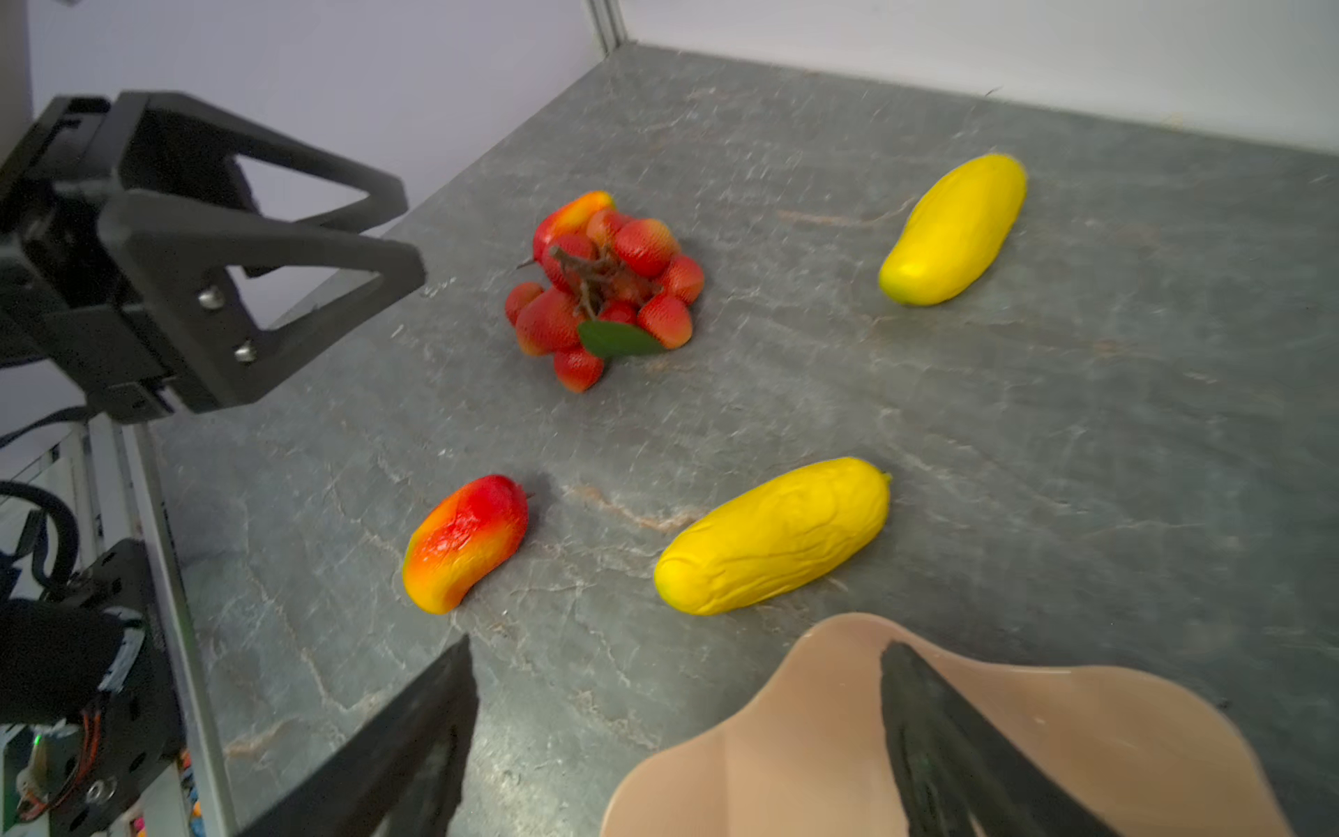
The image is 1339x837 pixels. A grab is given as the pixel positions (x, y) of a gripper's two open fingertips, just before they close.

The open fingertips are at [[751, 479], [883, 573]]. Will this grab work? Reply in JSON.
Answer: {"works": true}

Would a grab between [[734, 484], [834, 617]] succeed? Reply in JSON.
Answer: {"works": true}

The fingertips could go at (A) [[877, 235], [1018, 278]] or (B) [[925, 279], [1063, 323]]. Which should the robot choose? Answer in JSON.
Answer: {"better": "A", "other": "finger_hits_object"}

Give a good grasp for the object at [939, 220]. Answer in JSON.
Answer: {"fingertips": [[894, 228], [1017, 258]]}

